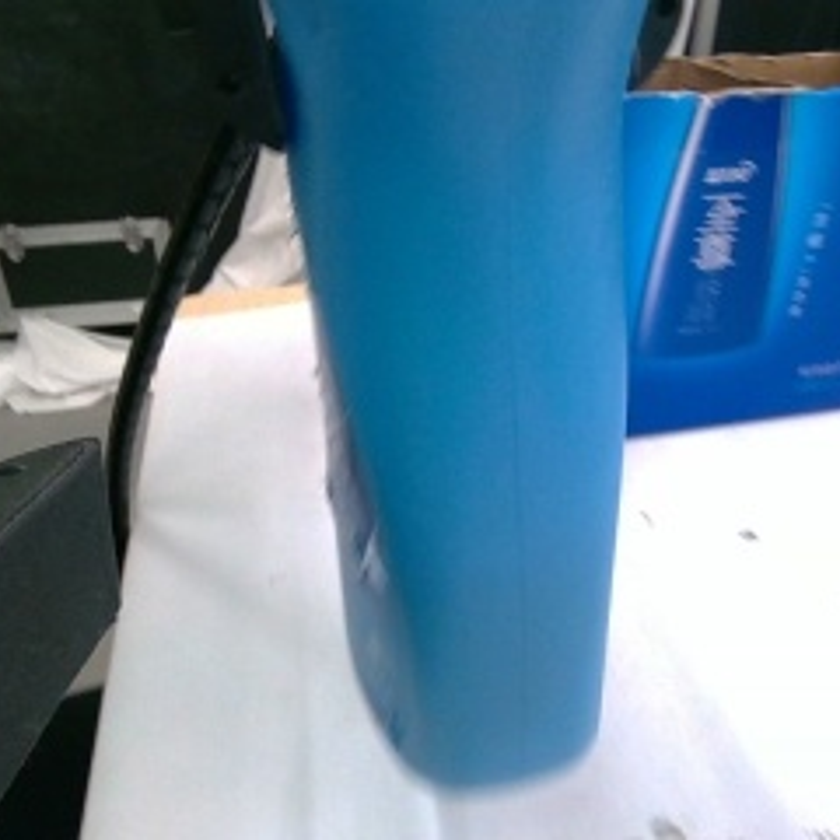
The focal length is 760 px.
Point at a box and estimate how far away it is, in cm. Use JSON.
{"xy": [796, 152], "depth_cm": 32.1}
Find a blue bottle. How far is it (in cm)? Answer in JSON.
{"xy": [453, 96], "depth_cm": 10.2}
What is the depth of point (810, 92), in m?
0.307
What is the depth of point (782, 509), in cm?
33.4
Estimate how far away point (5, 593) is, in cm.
7.0
